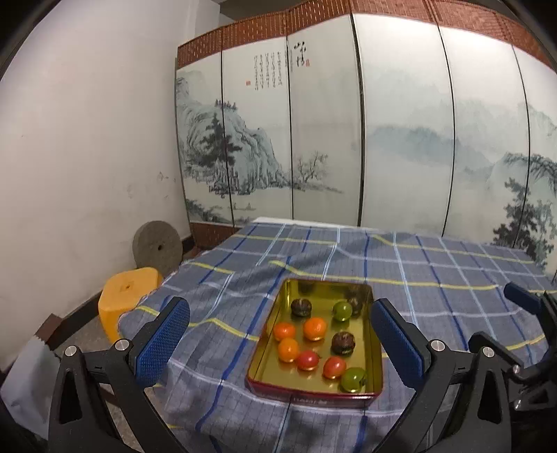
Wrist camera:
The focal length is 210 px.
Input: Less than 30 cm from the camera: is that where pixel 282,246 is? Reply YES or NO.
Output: NO.
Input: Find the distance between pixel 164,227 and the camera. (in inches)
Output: 61.0 in.
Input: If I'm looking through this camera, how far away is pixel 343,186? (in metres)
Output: 1.093 m.
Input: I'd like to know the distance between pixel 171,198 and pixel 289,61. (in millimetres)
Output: 1422 mm.
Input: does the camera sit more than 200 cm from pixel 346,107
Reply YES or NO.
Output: NO.
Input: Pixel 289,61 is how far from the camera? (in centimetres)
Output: 102.0 cm.
